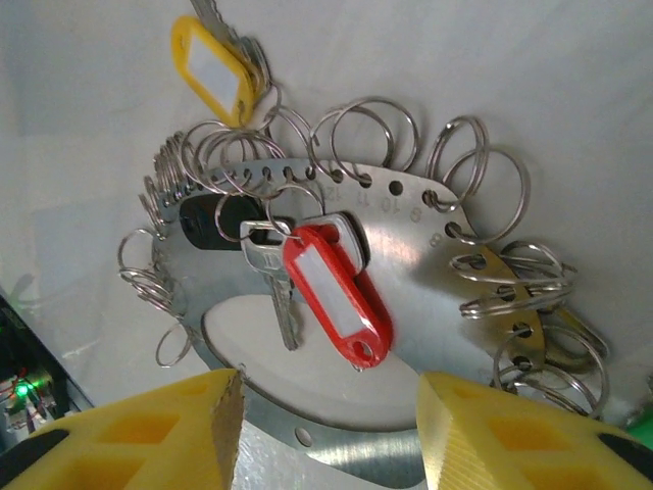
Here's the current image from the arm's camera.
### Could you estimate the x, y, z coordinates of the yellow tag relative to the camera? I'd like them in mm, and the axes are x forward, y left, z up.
(138, 37, 58)

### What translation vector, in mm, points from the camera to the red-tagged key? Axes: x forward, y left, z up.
(126, 1, -8)

